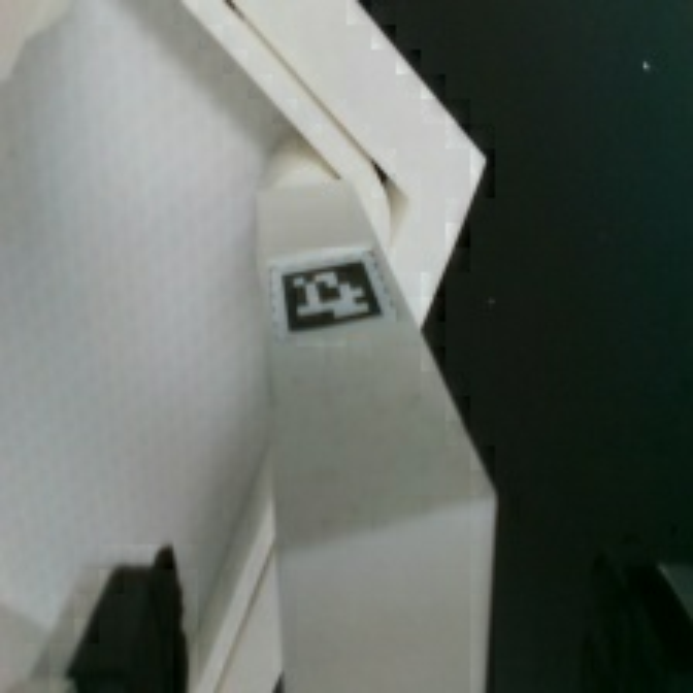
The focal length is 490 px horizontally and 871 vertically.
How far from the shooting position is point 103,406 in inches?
7.98

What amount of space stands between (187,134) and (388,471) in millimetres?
136

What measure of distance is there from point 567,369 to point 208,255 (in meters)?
0.168

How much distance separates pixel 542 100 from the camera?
202 millimetres

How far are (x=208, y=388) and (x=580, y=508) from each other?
19.2cm

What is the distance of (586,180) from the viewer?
21.3 centimetres

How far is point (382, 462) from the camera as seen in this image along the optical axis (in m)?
0.077

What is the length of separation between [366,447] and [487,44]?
14.5 cm

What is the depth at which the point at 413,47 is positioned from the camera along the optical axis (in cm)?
18.9

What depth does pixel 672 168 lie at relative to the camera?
8.59 inches

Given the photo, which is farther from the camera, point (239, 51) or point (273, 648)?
point (273, 648)

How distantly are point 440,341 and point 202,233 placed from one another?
106 mm

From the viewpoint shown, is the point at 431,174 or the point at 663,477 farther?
the point at 663,477

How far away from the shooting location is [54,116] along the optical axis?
17.3 centimetres

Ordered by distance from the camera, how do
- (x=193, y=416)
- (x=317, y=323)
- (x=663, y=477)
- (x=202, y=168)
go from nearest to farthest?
1. (x=317, y=323)
2. (x=202, y=168)
3. (x=193, y=416)
4. (x=663, y=477)

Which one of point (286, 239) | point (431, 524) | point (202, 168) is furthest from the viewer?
point (202, 168)

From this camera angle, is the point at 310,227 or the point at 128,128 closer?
the point at 310,227

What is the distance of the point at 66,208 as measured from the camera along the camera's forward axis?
0.181 m

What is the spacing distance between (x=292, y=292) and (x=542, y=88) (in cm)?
13.5

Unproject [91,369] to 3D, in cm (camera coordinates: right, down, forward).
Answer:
(-10.5, 0.7, 19.8)

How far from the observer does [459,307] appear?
8.63 inches

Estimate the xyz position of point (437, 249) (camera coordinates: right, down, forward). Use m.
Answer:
(0.032, -0.019, 0.179)

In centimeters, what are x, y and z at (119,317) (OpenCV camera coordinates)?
(-9.2, -0.5, 19.5)
